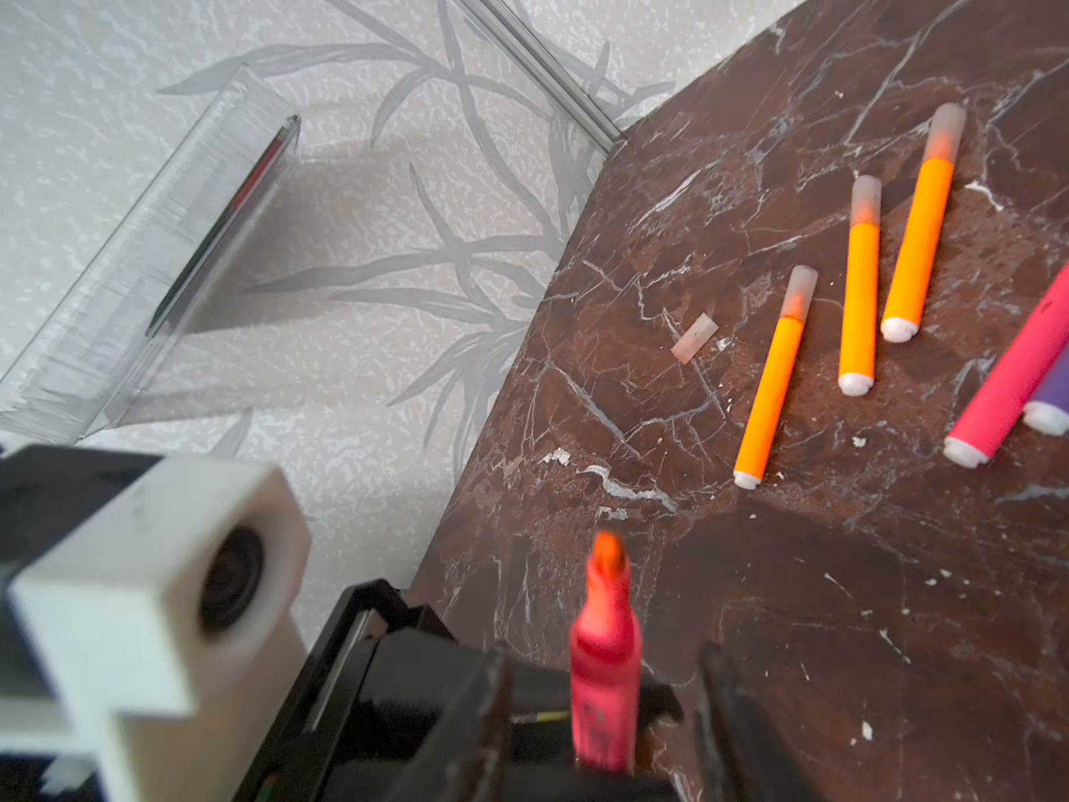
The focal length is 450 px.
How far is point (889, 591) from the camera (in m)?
0.186
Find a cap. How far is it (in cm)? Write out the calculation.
Position in the image: (695, 336)
Edge pixels: (677, 358), (711, 319)
Span in pixels = √((711 − 677)² + (358 − 319)²) = 52 px
True span ≈ 3.6 cm
Depth = focal length × true span / span in pixels = 450 × 3.6 / 52 = 31.2 cm
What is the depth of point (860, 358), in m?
0.226
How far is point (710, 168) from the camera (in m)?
0.442
